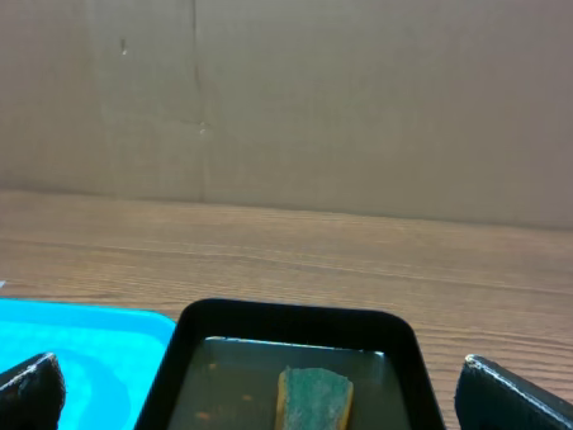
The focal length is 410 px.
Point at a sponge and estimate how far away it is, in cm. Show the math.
Pixel: (313, 405)
Endpoints: (278, 409), (347, 418)
Size in pixels = √((347 - 278)² + (418 - 409)²) = 70 px
Real size ≈ 4.4 cm
Depth = focal length · real size / size in pixels = 410 · 4.4 / 70 = 25.8 cm
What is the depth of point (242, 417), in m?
0.293
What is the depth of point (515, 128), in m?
0.540
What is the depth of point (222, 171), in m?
0.629
